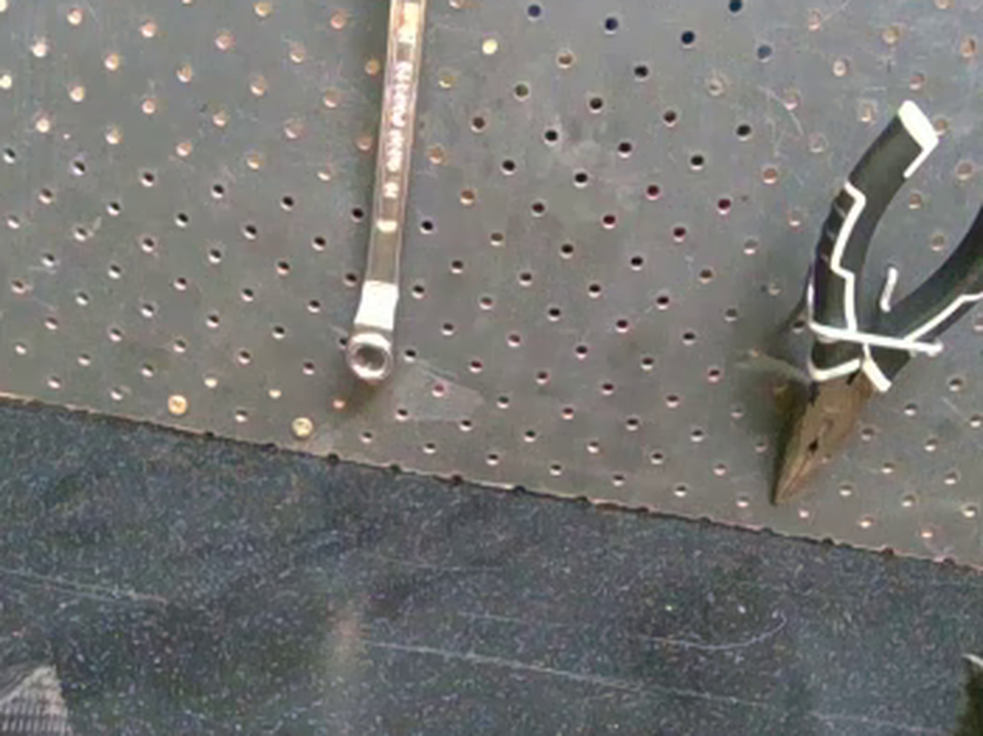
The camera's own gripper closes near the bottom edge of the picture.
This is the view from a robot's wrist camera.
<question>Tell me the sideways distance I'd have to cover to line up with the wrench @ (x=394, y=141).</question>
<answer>The side-to-side move that centers the gripper on the wrench @ (x=394, y=141) is 1.9 inches left.</answer>
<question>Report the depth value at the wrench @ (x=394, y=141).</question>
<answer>The picture puts the wrench @ (x=394, y=141) at a depth of 12.3 inches.</answer>
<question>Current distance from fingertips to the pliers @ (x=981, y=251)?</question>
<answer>The distance from the fingertips to the pliers @ (x=981, y=251) is 9.8 inches.</answer>
